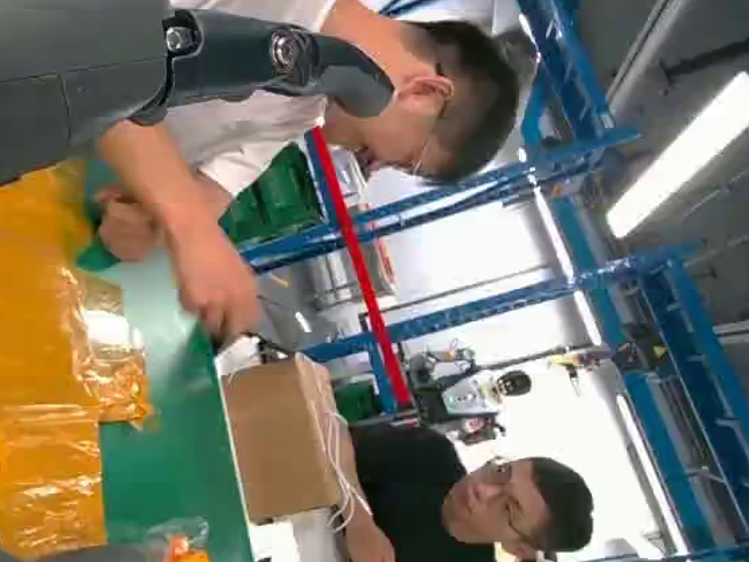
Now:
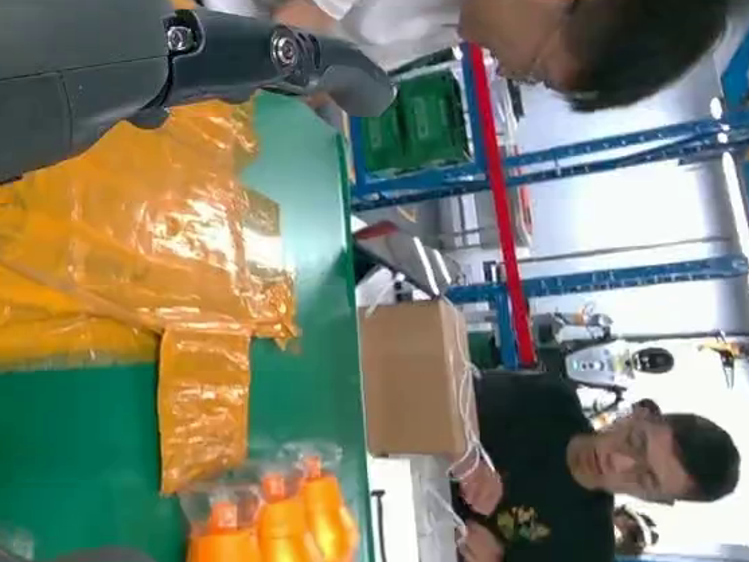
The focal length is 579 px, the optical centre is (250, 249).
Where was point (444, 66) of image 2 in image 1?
[290, 142]
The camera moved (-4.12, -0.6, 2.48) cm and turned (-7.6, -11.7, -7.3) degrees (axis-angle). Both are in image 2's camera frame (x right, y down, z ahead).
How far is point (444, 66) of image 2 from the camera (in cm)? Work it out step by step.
Same point in image 1: (290, 142)
Lens distortion: small
Corrected for the turn = (290, 142) rotated by (7.6, 11.7, 7.3) degrees = (435, 68)
Parallax in x = 435 - 444 = -9 px, too small to triangulate
Depth by eye: about 242.0 cm
